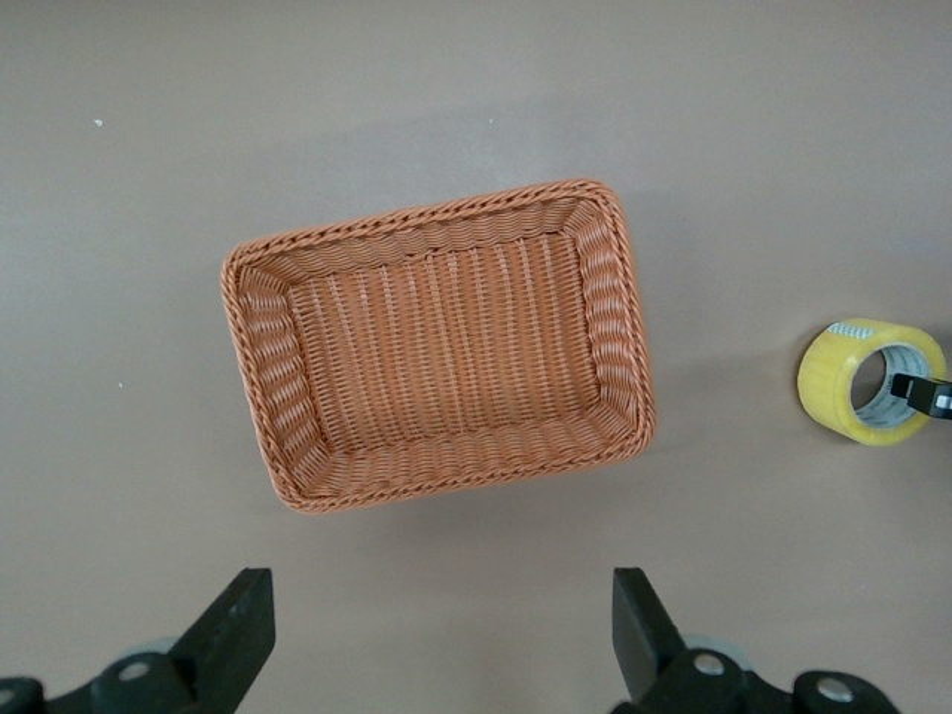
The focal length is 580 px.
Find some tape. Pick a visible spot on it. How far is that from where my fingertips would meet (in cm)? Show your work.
Where the fingertips would meet: at (444, 581), depth ≈ 16.4 cm
Tape: at (887, 420), depth ≈ 52.8 cm
Forward = object depth - fingertip depth = 52.8 - 16.4 = 36.4 cm
Right of the fingertips ≈ 38.6 cm
Down from the fingertips ≈ -1.0 cm
Distance = sqrt(forward^2 + right^2 + down^2) = sqrt(36.4^2 + 38.6^2 + (-1.0)^2) = 53.1 cm
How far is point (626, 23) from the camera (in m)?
0.50
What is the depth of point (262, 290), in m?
0.50
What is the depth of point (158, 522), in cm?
57.0
